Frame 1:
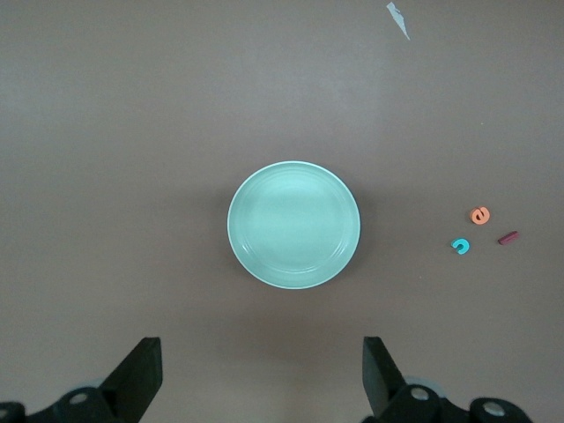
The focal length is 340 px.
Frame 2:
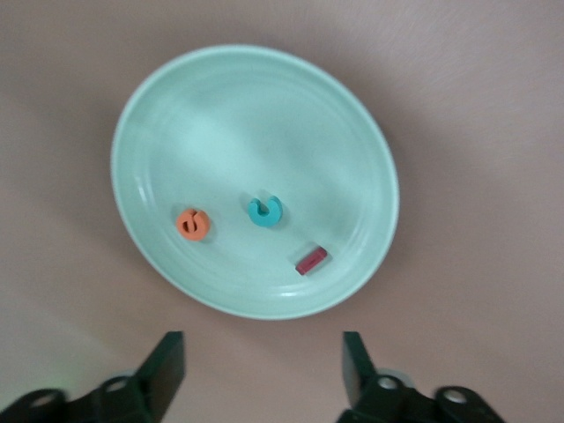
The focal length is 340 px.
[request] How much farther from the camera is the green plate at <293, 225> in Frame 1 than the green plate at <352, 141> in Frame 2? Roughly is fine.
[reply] 0.31 m
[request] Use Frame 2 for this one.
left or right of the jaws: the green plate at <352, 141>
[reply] Right
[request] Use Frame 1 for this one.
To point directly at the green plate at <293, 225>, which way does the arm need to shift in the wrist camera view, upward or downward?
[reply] Up
